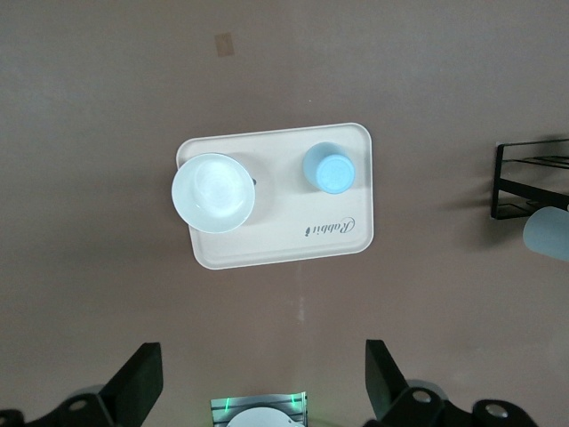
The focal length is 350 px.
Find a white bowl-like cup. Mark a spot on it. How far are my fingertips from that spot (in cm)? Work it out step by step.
Where the fingertips would meet: pixel (265, 347), depth ~ 16.4 cm
White bowl-like cup: pixel (212, 186), depth ~ 53.7 cm
Ahead = object depth - fingertip depth = 53.7 - 16.4 = 37.3 cm
Right of the fingertips ~ -10.7 cm
Down from the fingertips ~ -11.1 cm
Total distance = sqrt(ahead**2 + right**2 + down**2) = sqrt(37.3**2 + (-10.7)**2 + (-11.1)**2) = 40.4 cm
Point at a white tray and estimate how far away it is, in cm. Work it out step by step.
Pixel: (297, 221)
Edge pixels: (271, 130), (284, 260)
Size in the image = sqrt((284 - 271)**2 + (260 - 130)**2) = 131 px
Actual size ~ 22.0 cm
Depth = focal length * actual size / size in the image = 350 * 22.0 / 131 = 58.8 cm
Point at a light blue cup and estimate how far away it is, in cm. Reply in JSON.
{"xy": [329, 169], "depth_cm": 47.4}
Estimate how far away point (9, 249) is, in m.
0.56
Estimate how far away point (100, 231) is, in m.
0.56
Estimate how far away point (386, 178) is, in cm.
57.5
